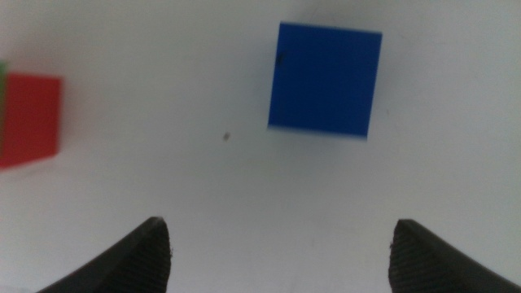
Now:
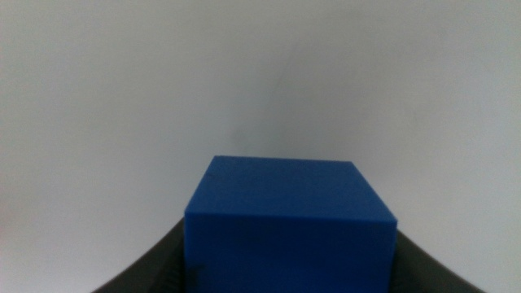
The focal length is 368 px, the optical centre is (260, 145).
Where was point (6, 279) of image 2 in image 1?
[62, 191]
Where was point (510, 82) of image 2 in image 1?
[489, 29]
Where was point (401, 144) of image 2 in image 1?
[397, 81]
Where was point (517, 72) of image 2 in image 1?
[494, 21]
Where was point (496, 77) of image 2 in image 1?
[476, 25]
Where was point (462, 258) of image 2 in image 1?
[450, 185]
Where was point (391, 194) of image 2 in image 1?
[388, 124]
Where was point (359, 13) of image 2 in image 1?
out of view
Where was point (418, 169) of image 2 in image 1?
[411, 103]
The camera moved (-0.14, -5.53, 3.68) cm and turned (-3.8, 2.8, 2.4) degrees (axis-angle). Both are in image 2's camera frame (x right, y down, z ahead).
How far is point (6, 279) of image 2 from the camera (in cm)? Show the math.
Same point in image 1: (62, 191)
Lens distortion: small
Corrected for the turn = (62, 191) rotated by (3.8, -2.8, -2.4) degrees = (41, 176)
Disparity in y = 176 − 279 = -103 px
Pixels from centre = 176 − 145 = 31 px
Depth = (focal length × move down − pixels from centre × move ahead) / disparity = (368 × (-5.53) − 31 × 3.68) / (-103) = (-2035.04 − 114.08) / (-103) = -2149.12 / (-103) = 20.9 cm
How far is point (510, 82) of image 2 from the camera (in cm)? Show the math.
Same point in image 1: (489, 29)
Lens distortion: small
Corrected for the turn = (489, 29) rotated by (3.8, -2.8, -2.4) degrees = (464, -4)
Disparity in y = -4 − 82 = -86 px
Pixels from centre = -4 − 145 = -149 px
Depth = (focal length × move down − pixels from centre × move ahead) / disparity = (368 × (-5.53) − (-149) × 3.68) / (-86) = (-2035.04 − (-548.32)) / (-86) = -1486.72 / (-86) = 17.3 cm
